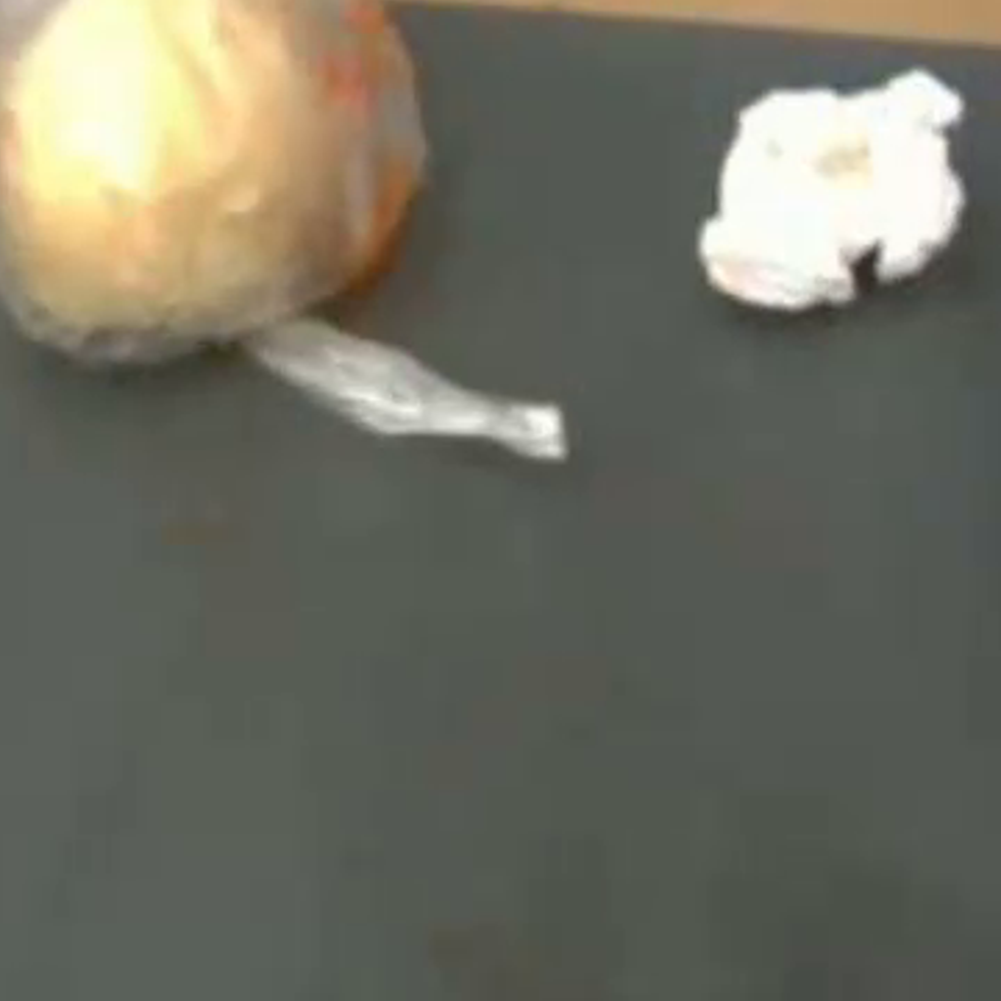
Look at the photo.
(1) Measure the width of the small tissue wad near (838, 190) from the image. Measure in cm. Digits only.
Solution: 4.9
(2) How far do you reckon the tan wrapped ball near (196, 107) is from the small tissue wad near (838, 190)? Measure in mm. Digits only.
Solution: 136
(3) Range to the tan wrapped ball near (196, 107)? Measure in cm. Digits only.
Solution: 27.4
